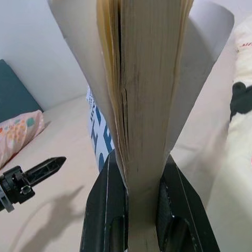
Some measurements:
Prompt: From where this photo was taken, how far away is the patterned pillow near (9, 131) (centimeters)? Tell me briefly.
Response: Roughly 102.1 cm from the viewpoint.

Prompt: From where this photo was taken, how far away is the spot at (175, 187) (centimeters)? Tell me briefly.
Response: Roughly 6.9 cm from the viewpoint.

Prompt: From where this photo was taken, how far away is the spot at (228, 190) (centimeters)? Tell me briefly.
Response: Roughly 24.3 cm from the viewpoint.

